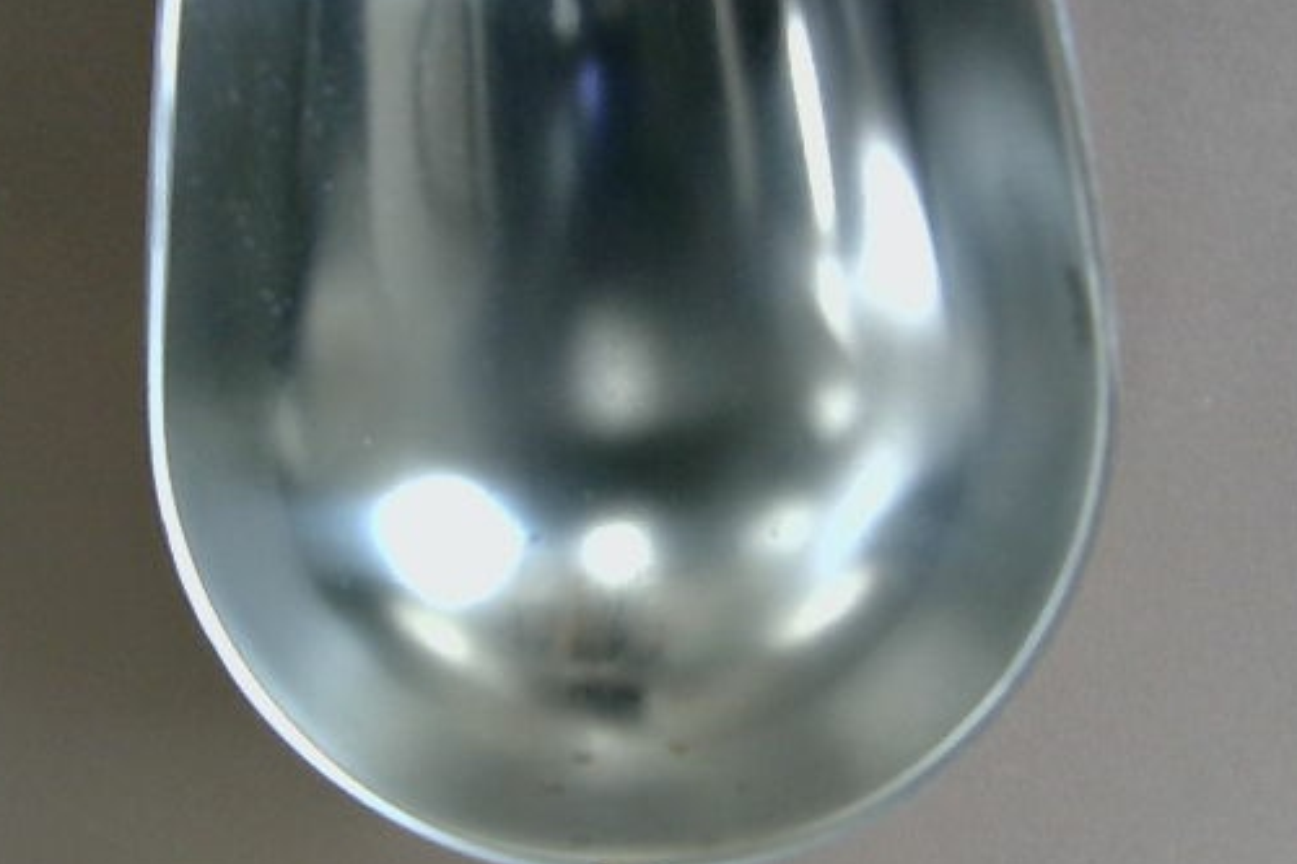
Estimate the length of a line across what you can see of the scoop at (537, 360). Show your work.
Real size ≈ 11.7 cm
Edges: (151, 360), (1108, 360)
Apparent size = 1108 − 151 = 957 px
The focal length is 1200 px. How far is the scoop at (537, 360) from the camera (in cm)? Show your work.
Distance from the camera = focal length × real size ÷ apparent size = 1200 × 11.7 ÷ 957 = 14.7 cm
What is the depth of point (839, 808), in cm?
13.9
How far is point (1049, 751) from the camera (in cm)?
17.4
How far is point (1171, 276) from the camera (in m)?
0.149
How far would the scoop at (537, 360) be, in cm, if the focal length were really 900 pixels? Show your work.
Distance from the camera = focal length × real size ÷ apparent size = 900 × 11.7 ÷ 957 = 11.0 cm
